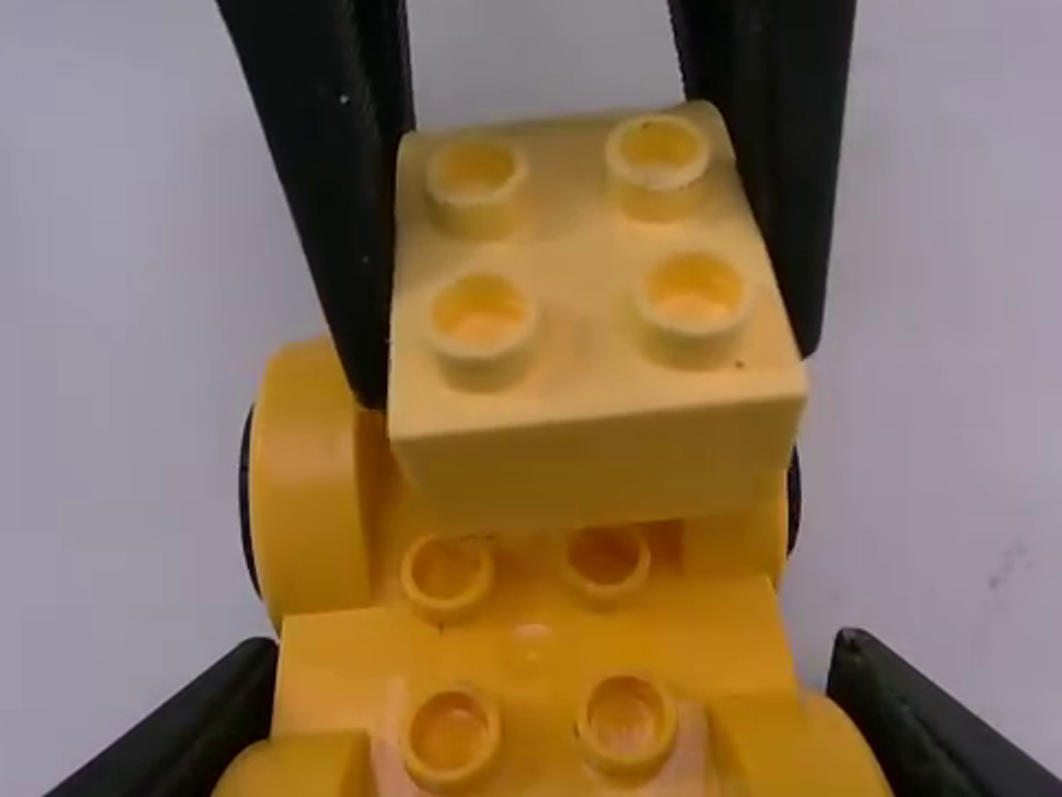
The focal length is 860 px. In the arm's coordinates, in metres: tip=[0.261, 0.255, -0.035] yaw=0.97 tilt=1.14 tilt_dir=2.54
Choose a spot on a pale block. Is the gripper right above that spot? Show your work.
Pale block: pixel (581, 316)
Going straight down, the gripper lands at: (556, 684)
Gap right in the picture ≈ 0.002 m
Gap up in the picture ≈ 0.015 m
Picture right, in the arm's axes = (cos(yaw), sin(yaw)) = (cos(0.97), sin(0.97)) = (0.565, 0.825)
Picture up, in the arm's axes = (-sin(yaw), cos(yaw)) = (-0.825, 0.565)
Move = gap right × picture right + gap up × picture up = 0.002 × (0.565, 0.825) + 0.015 × (-0.825, 0.565) = (-0.011, 0.010) m
New position = tip + move = (0.261, 0.255) + (-0.011, 0.010) = (0.250, 0.265) m
Distance to move = √((-0.011)² + 0.010²) = 0.015 m
Lined up (within 0.02 m)? 0.015 < 0.02, so yes
